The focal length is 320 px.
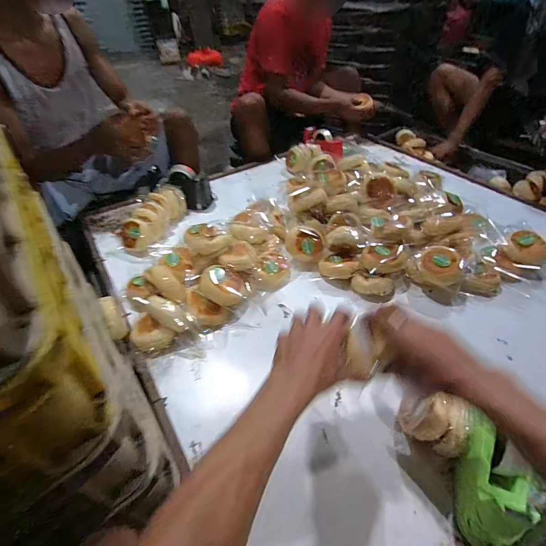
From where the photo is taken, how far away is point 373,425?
1.822 ft

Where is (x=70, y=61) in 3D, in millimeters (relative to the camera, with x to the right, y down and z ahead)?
(-639, -667, 1007)

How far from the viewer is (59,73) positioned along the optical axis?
0.988m

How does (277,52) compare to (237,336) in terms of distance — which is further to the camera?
(277,52)

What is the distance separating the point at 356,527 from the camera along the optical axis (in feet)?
1.511

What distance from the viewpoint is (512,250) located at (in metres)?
0.806

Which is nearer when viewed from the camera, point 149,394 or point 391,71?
point 149,394

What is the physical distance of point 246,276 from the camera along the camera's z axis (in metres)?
0.736

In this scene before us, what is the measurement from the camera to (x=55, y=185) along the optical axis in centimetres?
105.7

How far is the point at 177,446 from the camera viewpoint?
0.545 metres

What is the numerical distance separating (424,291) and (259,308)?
394 millimetres

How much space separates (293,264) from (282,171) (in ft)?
1.808

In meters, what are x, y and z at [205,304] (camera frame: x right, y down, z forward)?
(-0.147, 0.068, 0.692)

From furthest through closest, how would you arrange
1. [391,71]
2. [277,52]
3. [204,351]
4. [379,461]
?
[391,71], [277,52], [204,351], [379,461]

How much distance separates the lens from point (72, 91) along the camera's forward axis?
1031 mm

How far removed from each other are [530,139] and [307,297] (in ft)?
4.370

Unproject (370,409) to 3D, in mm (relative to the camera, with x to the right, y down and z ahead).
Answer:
(176, 245, 574)

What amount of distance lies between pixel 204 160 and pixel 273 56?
1.208 metres

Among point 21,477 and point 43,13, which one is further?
point 43,13

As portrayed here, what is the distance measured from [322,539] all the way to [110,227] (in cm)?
96.9

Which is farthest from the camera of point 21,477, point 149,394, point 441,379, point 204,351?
point 204,351

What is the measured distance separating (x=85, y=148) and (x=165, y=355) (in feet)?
2.849

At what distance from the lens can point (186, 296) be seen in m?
0.680
